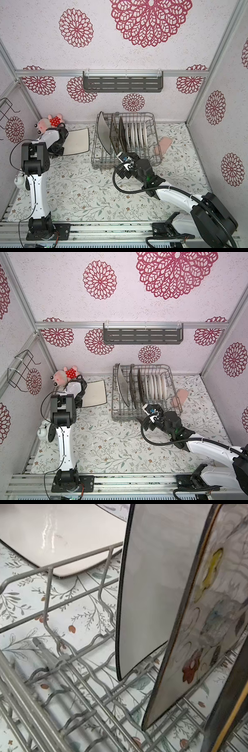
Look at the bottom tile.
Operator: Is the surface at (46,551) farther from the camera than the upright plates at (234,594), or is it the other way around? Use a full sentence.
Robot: Given the surface at (46,551) and the upright plates at (234,594), the farther one from the lens is the surface at (46,551).
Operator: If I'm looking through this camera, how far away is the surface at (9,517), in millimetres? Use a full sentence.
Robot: The distance from the camera to the surface at (9,517) is 469 mm.
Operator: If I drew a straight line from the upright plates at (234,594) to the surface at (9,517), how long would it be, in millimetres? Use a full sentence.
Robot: The distance separating the upright plates at (234,594) and the surface at (9,517) is roughly 377 mm.
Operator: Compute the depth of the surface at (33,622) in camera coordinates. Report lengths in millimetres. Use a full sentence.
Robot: From the viewpoint of this photo, the surface at (33,622) is 347 mm away.
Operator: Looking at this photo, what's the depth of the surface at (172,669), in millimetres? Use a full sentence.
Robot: From the lens, the surface at (172,669) is about 261 mm away.
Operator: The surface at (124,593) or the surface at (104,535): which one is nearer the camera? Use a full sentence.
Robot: Of the surface at (104,535) and the surface at (124,593), the one nearer the lens is the surface at (124,593).
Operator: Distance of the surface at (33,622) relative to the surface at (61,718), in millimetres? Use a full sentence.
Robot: The real-world distance between the surface at (61,718) and the surface at (33,622) is approximately 119 mm.
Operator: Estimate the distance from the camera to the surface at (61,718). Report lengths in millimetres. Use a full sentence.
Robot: The z-distance from the camera to the surface at (61,718) is 282 mm.
